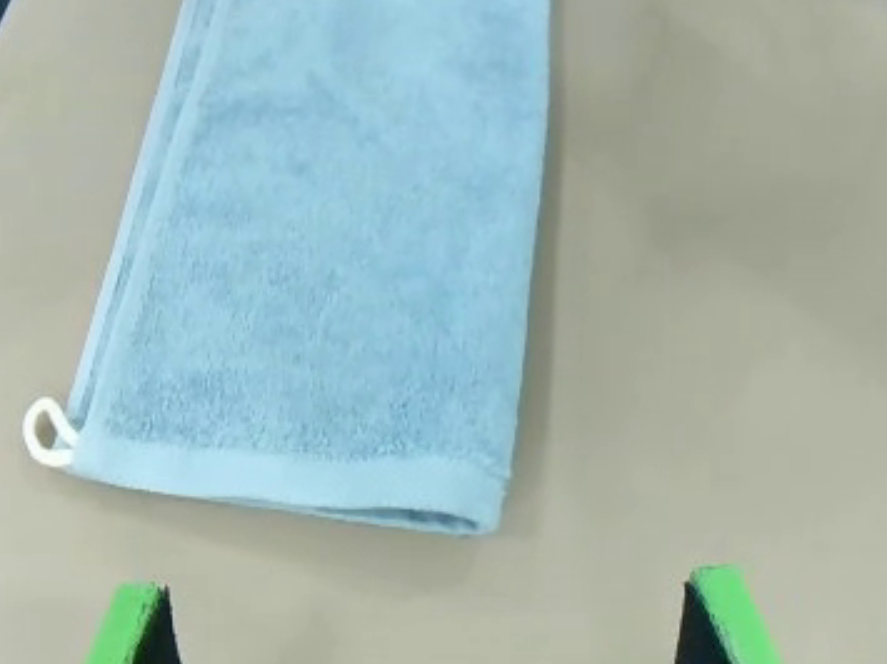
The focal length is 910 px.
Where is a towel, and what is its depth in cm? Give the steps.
Position in the image: (343, 213)
Edges: (143, 146), (541, 203)
Apparent span = √((541 - 143)² + (203 - 146)²) = 402 px
True span ≈ 17.7 cm
Depth = focal length · true span / apparent span = 910 · 17.7 / 402 = 40.1 cm
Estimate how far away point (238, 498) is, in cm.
32.5
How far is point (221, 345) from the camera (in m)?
0.348
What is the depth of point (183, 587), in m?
0.313
